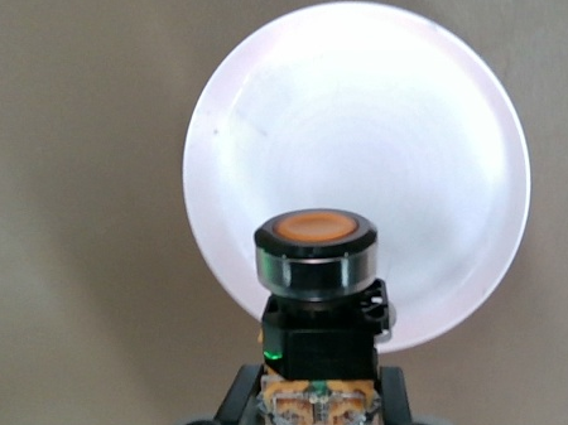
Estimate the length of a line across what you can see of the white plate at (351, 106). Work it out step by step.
Real span: about 18.6 cm
Edges: (189, 125), (525, 216)
Span in the image = sqrt((525 - 189)^2 + (216 - 125)^2) = 348 px
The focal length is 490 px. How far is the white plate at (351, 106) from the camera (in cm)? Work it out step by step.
Depth = focal length * real span / span in the image = 490 * 18.6 / 348 = 26.2 cm
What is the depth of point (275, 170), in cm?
27.8
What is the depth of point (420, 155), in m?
0.260
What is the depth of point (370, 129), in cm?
26.3
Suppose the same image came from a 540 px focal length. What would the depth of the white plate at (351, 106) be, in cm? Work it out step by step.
Depth = focal length * real span / span in the image = 540 * 18.6 / 348 = 28.9 cm
